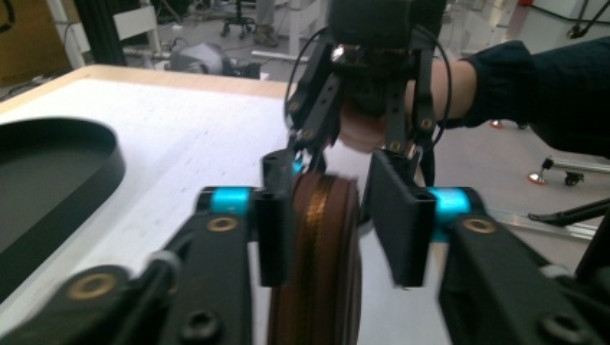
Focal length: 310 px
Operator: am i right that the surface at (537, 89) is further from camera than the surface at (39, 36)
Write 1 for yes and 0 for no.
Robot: 0
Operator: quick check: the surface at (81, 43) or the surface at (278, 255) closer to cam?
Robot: The surface at (278, 255).
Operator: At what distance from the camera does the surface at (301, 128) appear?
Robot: 0.185 meters.
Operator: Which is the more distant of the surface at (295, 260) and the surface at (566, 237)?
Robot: The surface at (566, 237).
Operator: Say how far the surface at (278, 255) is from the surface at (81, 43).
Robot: 2.292 meters.
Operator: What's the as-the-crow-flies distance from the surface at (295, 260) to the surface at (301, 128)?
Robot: 0.105 meters.
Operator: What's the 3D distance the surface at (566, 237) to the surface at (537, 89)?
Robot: 1.208 meters.
